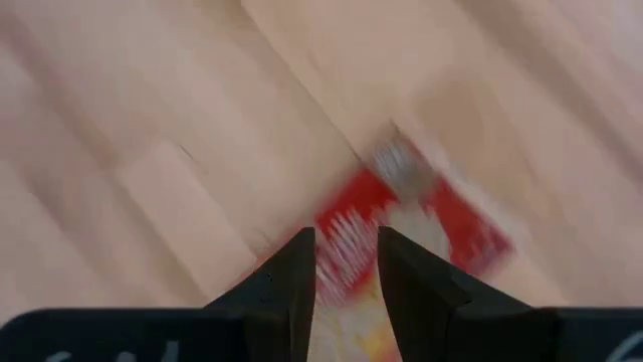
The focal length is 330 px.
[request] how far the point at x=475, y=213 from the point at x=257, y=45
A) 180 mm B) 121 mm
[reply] A) 180 mm
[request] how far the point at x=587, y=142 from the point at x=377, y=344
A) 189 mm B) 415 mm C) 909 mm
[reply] A) 189 mm
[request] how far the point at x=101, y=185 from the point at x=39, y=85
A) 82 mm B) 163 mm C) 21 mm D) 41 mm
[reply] A) 82 mm
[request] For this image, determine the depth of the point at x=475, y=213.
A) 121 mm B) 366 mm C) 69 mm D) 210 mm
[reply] D) 210 mm
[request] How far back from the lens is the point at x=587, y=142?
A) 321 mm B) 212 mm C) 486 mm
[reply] B) 212 mm
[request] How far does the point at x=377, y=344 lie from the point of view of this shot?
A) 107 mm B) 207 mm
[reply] B) 207 mm
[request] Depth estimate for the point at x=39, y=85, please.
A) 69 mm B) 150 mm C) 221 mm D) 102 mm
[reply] C) 221 mm
